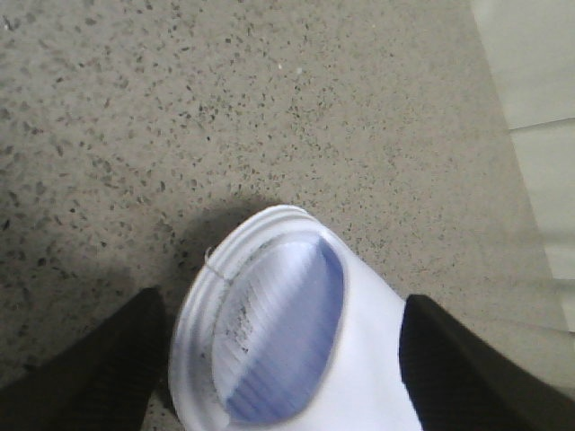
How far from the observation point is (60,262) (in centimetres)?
12.8

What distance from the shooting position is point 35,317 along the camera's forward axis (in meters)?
0.122

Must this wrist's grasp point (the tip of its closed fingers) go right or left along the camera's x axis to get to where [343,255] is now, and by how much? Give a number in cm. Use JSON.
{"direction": "right", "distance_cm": 2.3}

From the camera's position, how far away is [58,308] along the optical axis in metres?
0.127

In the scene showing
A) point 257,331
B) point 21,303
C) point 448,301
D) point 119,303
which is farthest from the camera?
point 448,301

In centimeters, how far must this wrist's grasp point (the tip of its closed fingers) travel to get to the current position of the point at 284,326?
5.5

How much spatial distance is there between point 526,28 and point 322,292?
1.192 ft

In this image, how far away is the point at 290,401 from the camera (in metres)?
0.144

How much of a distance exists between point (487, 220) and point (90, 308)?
0.372m

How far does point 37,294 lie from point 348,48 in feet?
0.647

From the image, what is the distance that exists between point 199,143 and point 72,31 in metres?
0.054

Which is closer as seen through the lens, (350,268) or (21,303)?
(21,303)

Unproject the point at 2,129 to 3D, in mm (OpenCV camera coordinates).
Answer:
(-76, -18, 119)

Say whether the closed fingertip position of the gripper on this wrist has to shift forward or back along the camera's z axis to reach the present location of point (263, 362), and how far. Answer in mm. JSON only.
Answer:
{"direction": "forward", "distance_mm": 43}

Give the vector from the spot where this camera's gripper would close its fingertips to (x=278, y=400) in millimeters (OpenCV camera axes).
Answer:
(-3, 33, 29)

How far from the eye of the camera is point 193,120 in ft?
0.545

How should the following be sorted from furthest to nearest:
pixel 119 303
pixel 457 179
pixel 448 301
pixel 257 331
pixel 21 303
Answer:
pixel 457 179
pixel 448 301
pixel 257 331
pixel 119 303
pixel 21 303

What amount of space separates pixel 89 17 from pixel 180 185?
2.37 inches

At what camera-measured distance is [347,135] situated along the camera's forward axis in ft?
0.804

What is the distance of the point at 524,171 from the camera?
0.512m

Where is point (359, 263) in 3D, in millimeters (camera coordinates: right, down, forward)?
(30, 28, 186)

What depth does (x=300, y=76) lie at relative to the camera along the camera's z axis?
0.217 meters

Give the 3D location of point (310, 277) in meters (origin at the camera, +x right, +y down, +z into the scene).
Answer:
(0.009, 0.033, 0.183)

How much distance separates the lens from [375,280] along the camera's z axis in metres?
0.187

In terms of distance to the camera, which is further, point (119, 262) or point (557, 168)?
point (557, 168)

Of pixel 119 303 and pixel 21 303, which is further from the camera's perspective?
pixel 119 303

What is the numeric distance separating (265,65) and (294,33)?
0.029 m
